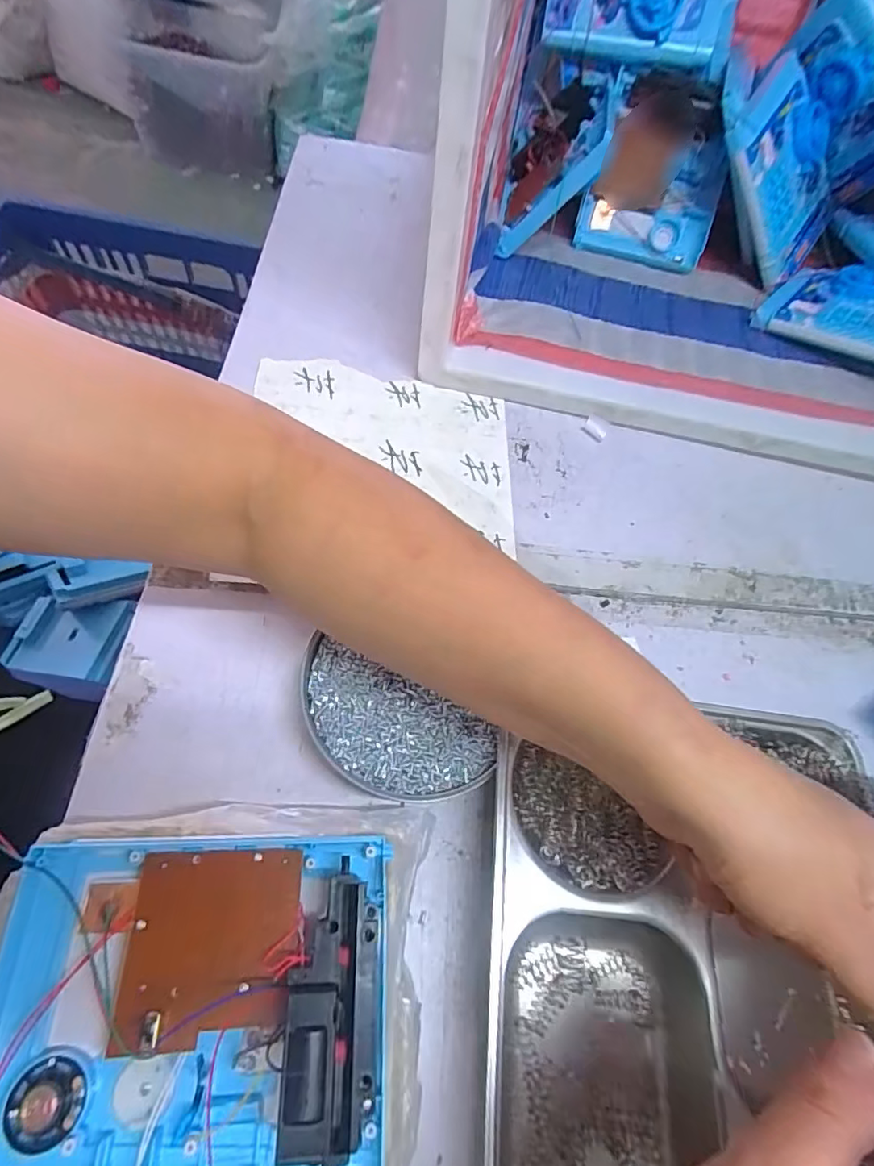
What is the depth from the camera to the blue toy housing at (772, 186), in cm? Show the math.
Edges: (768, 71), (797, 271)
Actual size parallel to the image plane ≈ 19.9 cm
Size in the image = sqrt((797 - 768)^2 + (271 - 71)^2) = 202 px
Focal length ≈ 540 px
Depth = focal length * actual size / size in the image = 540 * 19.9 / 202 = 53.2 cm
